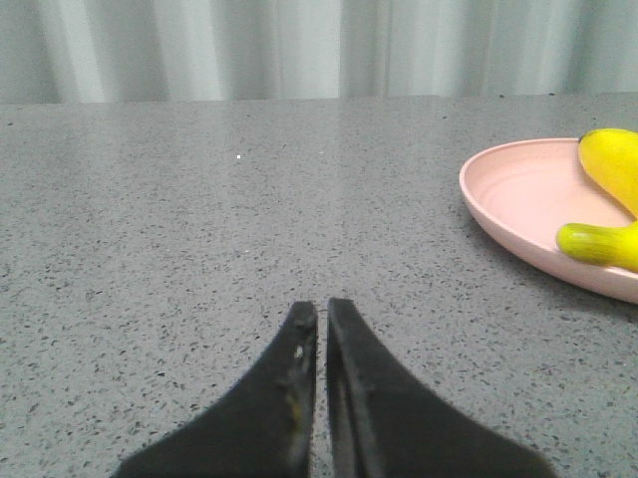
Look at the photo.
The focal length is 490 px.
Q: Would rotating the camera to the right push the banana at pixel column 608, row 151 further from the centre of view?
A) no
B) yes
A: A
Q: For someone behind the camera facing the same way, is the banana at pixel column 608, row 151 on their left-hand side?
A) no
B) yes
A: A
